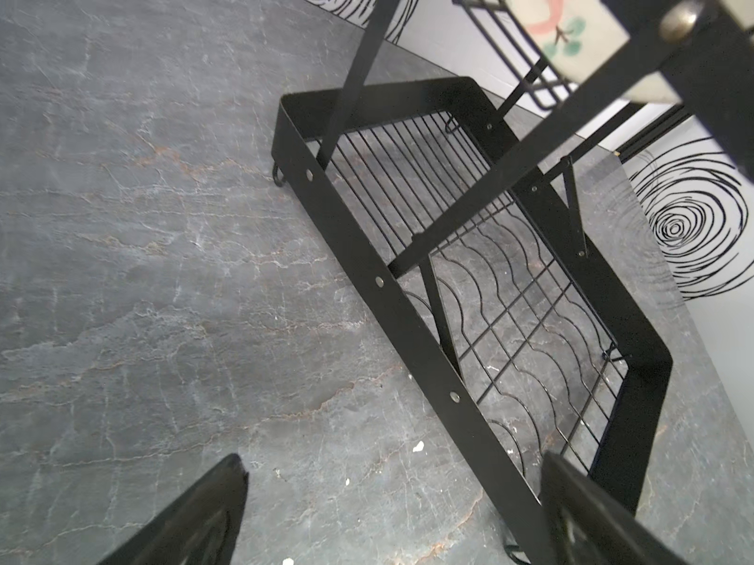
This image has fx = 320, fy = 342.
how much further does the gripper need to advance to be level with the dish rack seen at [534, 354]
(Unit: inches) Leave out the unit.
8.9
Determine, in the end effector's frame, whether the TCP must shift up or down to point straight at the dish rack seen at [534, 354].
down
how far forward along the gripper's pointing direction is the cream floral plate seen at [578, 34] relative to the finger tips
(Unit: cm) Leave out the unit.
12.6
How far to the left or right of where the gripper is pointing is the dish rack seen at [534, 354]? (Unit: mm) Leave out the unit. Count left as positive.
-162
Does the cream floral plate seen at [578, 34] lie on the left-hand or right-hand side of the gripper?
right
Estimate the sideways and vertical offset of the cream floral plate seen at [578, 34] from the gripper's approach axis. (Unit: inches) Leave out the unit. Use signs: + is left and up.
(-3.6, 4.8)
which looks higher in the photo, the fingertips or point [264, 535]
the fingertips
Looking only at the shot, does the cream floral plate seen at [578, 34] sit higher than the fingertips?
yes
